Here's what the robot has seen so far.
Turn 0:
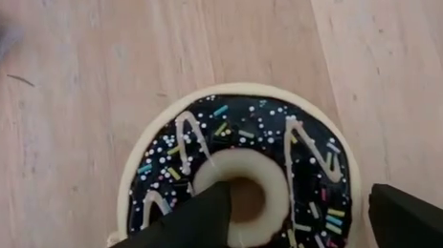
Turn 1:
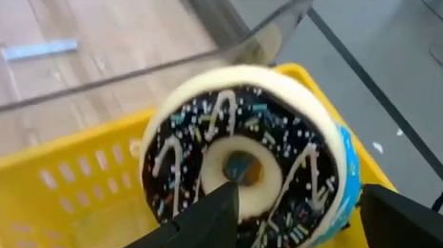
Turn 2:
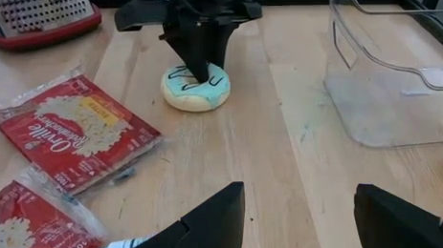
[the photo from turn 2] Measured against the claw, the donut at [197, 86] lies left.
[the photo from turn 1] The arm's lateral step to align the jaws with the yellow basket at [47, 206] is ten centimetres left.
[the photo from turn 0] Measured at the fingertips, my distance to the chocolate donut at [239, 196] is two centimetres.
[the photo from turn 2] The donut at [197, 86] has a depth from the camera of thirty-six centimetres.
